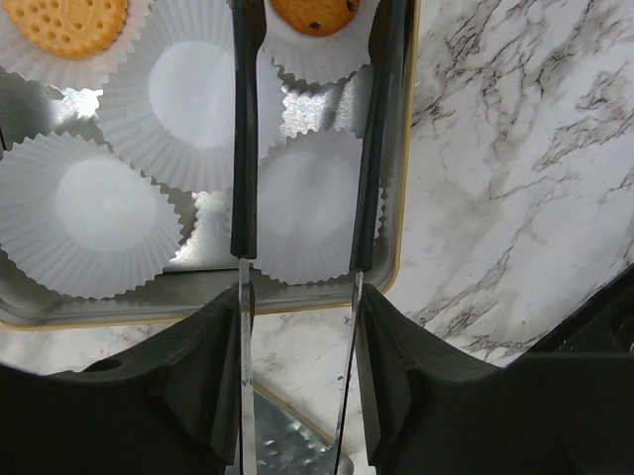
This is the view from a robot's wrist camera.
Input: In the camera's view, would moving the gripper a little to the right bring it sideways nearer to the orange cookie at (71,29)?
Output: No
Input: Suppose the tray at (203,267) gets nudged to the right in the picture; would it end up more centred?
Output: Yes
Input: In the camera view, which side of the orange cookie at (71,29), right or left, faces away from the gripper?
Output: Left
